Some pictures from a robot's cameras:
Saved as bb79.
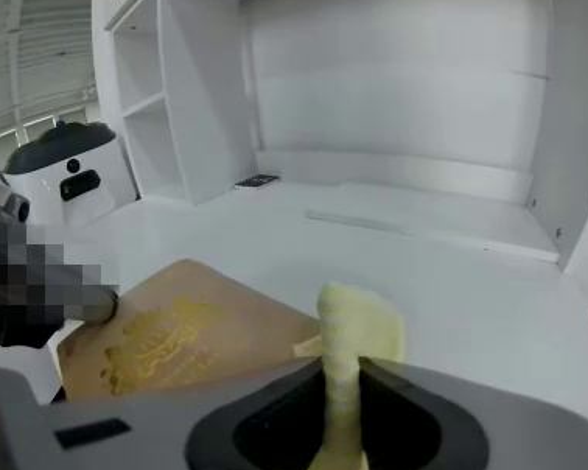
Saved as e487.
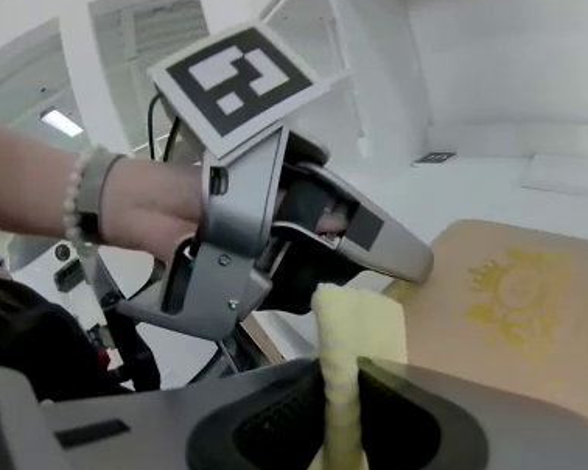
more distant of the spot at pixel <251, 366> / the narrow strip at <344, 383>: The spot at pixel <251, 366>
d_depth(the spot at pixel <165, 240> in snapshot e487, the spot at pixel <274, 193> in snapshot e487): 3 cm
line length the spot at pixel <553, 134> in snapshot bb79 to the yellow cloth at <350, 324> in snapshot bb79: 47 cm
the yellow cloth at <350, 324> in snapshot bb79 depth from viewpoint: 9 cm
